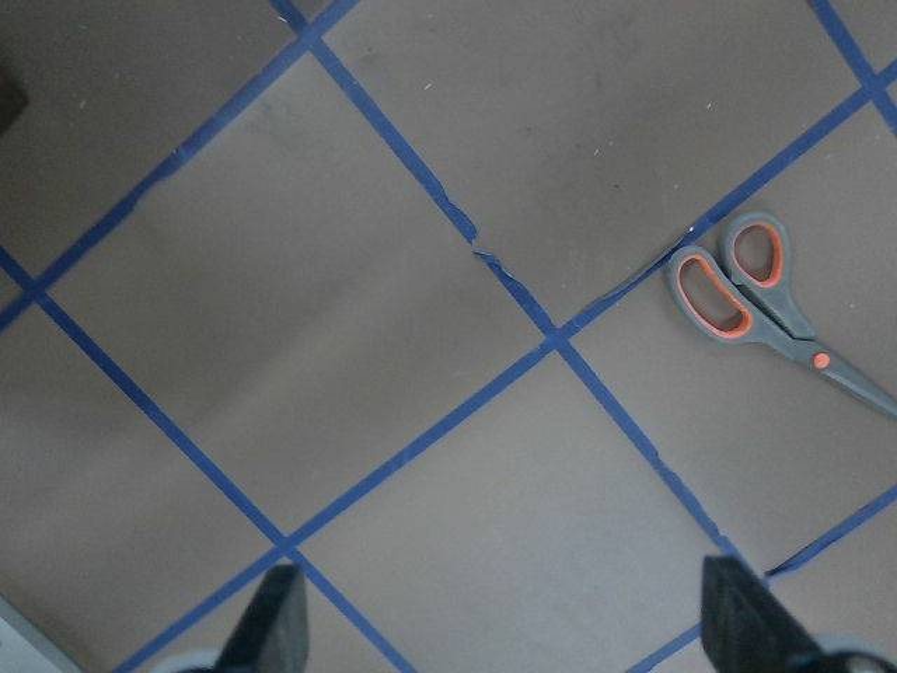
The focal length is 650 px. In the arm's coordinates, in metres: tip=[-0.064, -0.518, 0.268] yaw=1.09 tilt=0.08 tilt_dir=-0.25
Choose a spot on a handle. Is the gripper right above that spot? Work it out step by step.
Handle: pixel (767, 288)
Where the gripper would land: (464, 351)
Gap right in the picture: about 0.191 m
Gap up in the picture: about 0.039 m
Picture right, in the arm's axes = (cos(yaw), sin(yaw)) = (cos(1.09), sin(1.09)) = (0.462, 0.887)
Picture up, in the arm's axes = (-sin(yaw), cos(yaw)) = (-0.887, 0.462)
Move = gap right * picture right + gap up * picture up = 0.191 * (0.462, 0.887) + 0.039 * (-0.887, 0.462) = (0.054, 0.187) m
New position = tip + move = (-0.064, -0.518) + (0.054, 0.187) = (-0.010, -0.331) m
Length of the move = sqrt(0.054^2 + 0.187^2) = 0.195 m
Lined up (within 0.02 m)? 0.195 >= 0.02, so no
